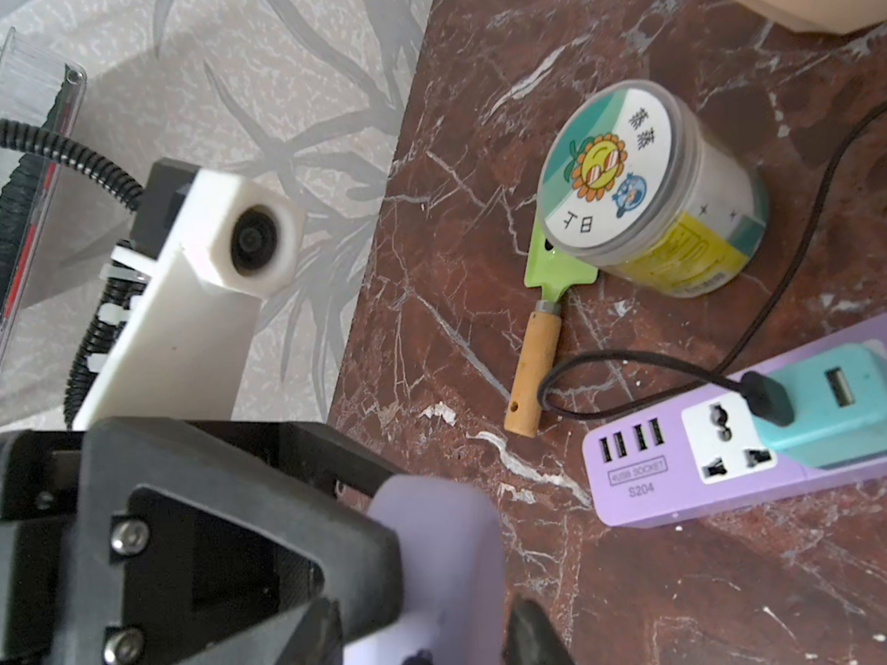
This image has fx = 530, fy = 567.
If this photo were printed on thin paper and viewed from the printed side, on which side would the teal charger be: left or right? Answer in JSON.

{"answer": "right"}

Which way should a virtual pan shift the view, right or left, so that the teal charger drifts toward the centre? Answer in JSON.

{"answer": "right"}

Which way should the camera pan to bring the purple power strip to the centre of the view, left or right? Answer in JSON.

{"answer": "right"}

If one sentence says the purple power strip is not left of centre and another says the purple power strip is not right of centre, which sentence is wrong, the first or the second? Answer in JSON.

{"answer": "the second"}

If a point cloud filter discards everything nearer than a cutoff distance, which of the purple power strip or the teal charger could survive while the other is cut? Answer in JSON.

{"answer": "the purple power strip"}

